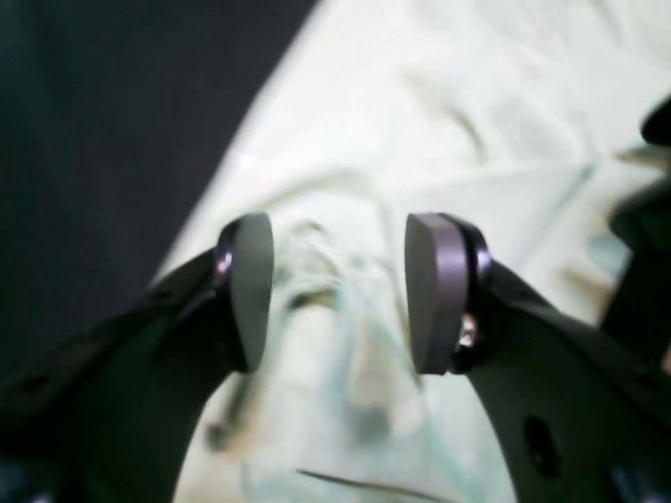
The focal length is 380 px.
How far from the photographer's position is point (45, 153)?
0.24 metres

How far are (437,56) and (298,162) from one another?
0.10 m

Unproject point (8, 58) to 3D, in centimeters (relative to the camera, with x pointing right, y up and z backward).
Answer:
(-20.7, 12.3, -24.5)

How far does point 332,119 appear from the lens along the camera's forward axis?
0.694 ft

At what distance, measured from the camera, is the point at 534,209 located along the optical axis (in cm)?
19.4

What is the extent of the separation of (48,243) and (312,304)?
0.17 meters

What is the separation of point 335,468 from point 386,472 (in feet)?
0.09

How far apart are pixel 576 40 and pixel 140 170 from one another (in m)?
0.25

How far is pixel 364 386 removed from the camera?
7.84 inches

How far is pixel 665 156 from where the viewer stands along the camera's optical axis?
0.19 metres

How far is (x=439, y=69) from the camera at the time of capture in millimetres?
205

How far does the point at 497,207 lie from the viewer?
7.73 inches

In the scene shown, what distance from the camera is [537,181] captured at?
194 millimetres

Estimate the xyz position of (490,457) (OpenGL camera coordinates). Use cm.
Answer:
(7.8, -10.4, -18.7)

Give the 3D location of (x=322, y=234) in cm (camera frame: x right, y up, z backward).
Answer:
(-0.7, 0.9, -20.7)

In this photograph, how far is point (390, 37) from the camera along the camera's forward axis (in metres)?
0.21

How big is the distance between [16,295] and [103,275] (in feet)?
0.20

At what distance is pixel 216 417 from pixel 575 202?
22.5cm
